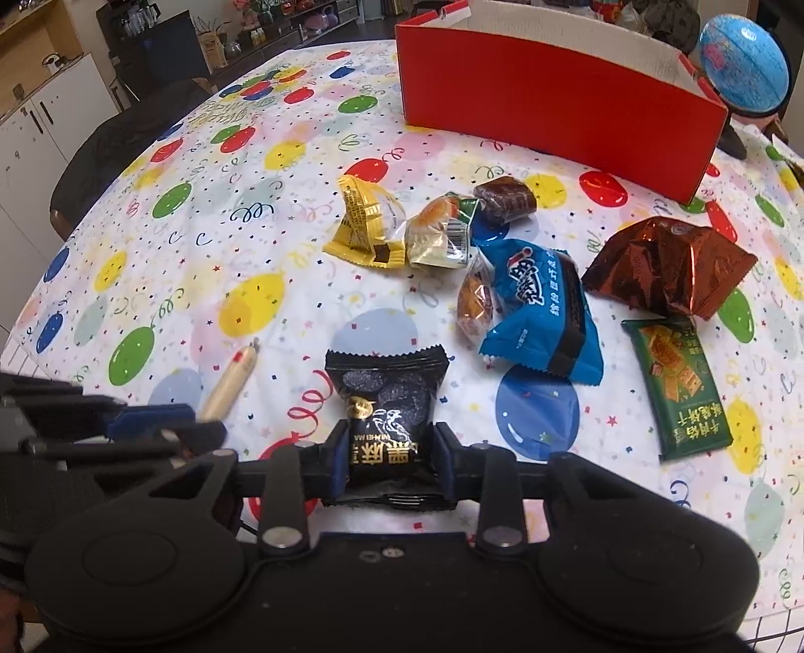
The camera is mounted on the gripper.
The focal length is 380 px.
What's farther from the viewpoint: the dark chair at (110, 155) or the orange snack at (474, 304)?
dark chair
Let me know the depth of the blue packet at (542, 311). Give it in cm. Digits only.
16.5
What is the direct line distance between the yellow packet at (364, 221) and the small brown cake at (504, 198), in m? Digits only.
0.091
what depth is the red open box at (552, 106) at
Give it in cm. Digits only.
24.1
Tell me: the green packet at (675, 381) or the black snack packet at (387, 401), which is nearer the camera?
black snack packet
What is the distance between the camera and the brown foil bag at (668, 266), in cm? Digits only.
15.3
